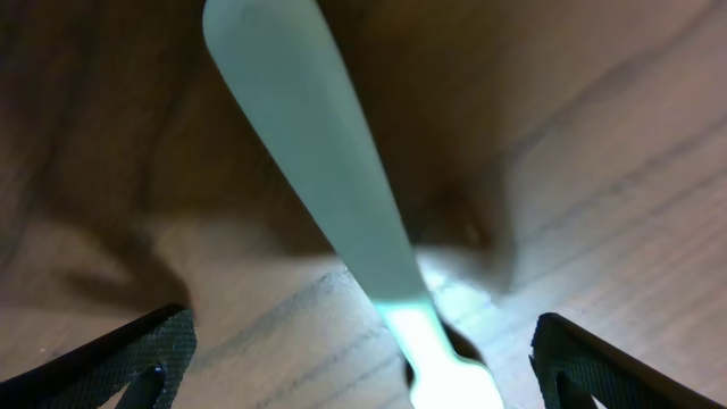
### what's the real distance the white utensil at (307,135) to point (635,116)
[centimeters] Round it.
The white utensil at (307,135) and point (635,116) are 8 cm apart.

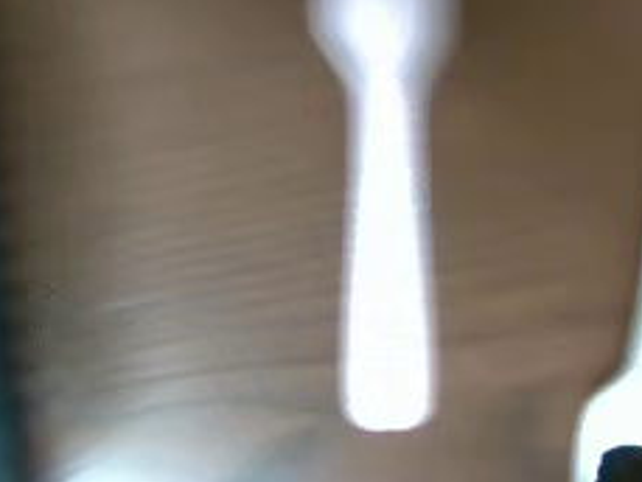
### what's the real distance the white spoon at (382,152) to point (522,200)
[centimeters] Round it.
The white spoon at (382,152) and point (522,200) are 5 cm apart.

